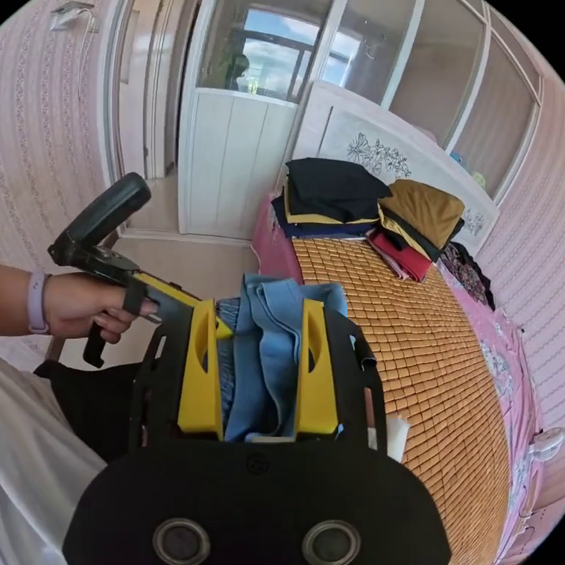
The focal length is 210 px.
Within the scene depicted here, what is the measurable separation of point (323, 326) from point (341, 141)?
3.491 feet

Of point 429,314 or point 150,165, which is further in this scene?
point 150,165

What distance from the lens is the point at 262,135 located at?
34.20 inches

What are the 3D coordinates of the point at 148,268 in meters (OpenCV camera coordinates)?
(-0.745, -0.090, 1.019)

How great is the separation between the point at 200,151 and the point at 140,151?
1280mm

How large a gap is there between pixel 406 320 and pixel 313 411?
0.616m

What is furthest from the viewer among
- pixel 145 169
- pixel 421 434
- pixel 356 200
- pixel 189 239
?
pixel 145 169

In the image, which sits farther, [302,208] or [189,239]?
[189,239]

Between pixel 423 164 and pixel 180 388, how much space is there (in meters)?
1.403

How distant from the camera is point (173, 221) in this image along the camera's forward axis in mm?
1334

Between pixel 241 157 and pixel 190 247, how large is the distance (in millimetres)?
615

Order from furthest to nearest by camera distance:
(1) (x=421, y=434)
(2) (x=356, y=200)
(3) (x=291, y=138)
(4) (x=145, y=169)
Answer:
1. (4) (x=145, y=169)
2. (3) (x=291, y=138)
3. (2) (x=356, y=200)
4. (1) (x=421, y=434)

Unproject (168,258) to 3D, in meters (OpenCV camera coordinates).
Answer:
(-0.667, -0.152, 1.107)

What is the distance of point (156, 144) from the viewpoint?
1.558 meters

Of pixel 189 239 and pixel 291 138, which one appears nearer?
pixel 291 138

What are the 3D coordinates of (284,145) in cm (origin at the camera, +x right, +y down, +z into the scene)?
(2.3, -67.2, 91.5)

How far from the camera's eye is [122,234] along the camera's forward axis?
3.701 feet

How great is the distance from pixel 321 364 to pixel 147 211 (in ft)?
5.764

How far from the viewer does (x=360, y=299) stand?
555 mm

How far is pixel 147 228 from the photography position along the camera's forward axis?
4.004 feet

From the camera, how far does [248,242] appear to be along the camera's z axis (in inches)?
53.29

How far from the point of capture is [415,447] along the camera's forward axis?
30.5cm

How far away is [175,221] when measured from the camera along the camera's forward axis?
1.345 meters
